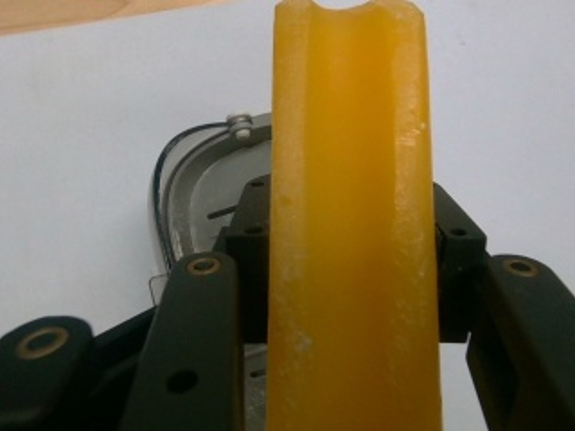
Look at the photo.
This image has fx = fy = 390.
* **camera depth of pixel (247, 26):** 22 cm
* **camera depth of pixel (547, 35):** 24 cm
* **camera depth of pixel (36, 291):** 18 cm
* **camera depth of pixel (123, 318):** 18 cm
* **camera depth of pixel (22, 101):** 20 cm
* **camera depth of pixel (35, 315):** 18 cm
